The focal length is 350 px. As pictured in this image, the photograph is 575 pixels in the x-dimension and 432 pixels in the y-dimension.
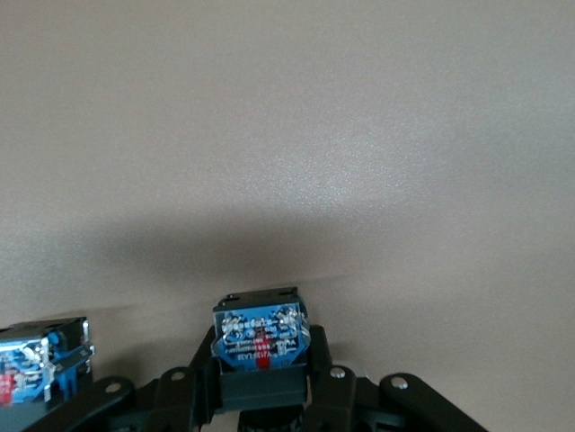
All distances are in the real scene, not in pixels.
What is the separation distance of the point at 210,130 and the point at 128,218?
5.4 cm

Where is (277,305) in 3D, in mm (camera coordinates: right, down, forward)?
(-5, 33, 129)

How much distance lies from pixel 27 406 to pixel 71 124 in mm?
115

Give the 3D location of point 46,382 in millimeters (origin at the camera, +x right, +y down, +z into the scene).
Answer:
(-93, 63, 132)

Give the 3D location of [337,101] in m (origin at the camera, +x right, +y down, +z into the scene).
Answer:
(0.022, -0.053, 0.157)

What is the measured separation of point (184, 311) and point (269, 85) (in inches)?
4.31

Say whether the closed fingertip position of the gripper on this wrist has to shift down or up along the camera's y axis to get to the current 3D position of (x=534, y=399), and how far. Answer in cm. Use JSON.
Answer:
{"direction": "down", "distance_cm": 2.5}

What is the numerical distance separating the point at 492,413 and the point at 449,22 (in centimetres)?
18.2

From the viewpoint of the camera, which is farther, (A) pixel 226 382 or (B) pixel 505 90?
(B) pixel 505 90

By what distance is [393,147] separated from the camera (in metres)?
0.158

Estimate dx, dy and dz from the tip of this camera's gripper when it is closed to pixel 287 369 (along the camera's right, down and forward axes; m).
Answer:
(0.010, -0.005, -0.038)

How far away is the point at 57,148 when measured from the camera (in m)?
0.155

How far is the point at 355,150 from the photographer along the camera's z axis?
0.158 meters

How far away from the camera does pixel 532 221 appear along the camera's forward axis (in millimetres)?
160

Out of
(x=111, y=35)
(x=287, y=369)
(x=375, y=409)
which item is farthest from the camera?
(x=111, y=35)

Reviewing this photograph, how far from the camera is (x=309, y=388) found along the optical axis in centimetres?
13.5

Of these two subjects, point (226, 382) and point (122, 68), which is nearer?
point (226, 382)

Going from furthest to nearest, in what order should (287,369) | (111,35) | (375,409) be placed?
(111,35)
(287,369)
(375,409)

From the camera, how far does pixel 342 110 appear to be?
157 millimetres

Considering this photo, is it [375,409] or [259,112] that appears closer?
[375,409]

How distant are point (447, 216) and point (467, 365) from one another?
0.070 meters

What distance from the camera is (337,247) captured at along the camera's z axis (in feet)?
0.520

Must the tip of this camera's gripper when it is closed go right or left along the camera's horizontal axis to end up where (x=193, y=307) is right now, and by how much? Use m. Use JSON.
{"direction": "left", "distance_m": 0.033}

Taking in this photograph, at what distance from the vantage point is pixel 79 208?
15.6cm

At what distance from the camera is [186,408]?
92 mm

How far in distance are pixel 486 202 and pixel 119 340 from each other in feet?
0.590

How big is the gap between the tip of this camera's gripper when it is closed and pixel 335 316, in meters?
0.035
